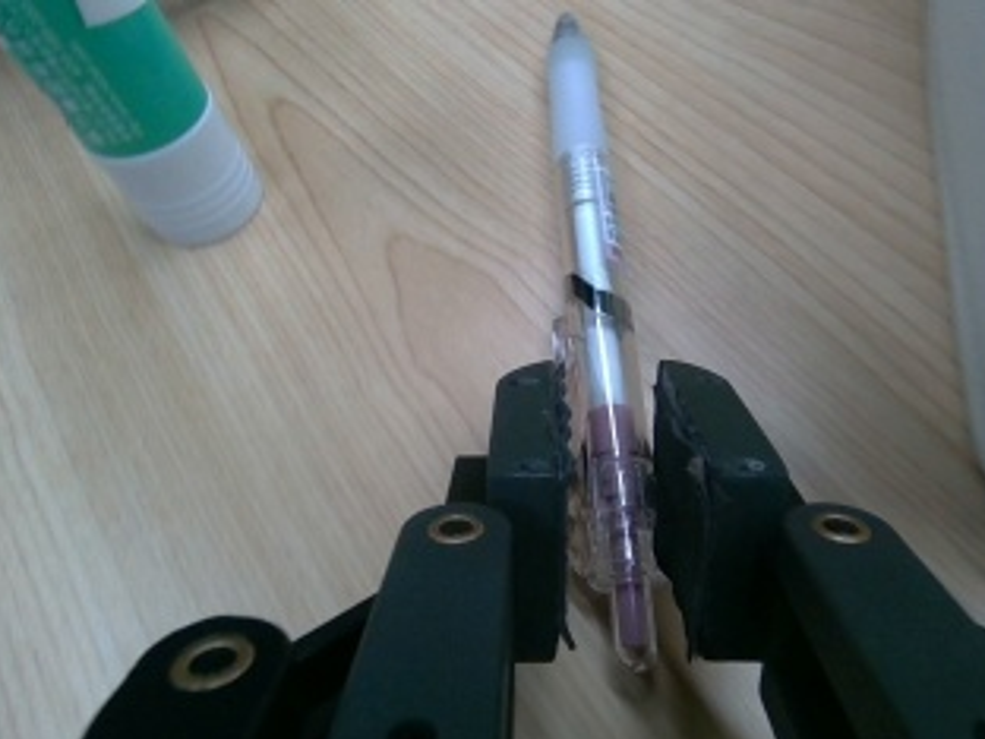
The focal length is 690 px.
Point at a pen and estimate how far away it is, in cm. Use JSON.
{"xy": [610, 506], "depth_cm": 9.1}
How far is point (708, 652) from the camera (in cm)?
7.5
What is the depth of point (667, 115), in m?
0.16
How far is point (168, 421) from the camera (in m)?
0.13
